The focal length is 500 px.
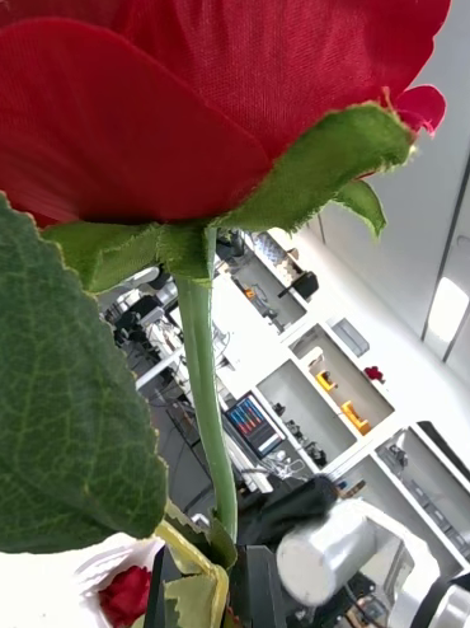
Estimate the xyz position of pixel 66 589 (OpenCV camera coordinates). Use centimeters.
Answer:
(-23.0, 37.7, 67.1)

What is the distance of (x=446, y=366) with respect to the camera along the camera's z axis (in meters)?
5.65

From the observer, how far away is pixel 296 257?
6.40m

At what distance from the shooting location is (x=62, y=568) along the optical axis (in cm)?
70.3

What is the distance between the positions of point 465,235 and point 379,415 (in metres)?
2.36

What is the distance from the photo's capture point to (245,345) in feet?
10.08

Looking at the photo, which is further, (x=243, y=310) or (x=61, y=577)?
(x=243, y=310)

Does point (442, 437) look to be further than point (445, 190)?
Yes

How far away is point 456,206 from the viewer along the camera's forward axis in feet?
11.92

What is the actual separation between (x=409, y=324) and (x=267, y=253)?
6.301 feet

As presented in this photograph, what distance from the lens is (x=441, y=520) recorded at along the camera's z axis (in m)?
4.84

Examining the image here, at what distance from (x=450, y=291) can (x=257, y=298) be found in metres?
2.31

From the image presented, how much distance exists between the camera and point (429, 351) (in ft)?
18.86

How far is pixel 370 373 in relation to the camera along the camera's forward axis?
559.5 centimetres

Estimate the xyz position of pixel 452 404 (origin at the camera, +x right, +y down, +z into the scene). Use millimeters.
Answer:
(2361, 985, 5471)

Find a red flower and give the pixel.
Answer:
(208, 43)

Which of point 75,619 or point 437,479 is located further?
point 437,479

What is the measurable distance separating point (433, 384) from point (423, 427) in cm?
57.8
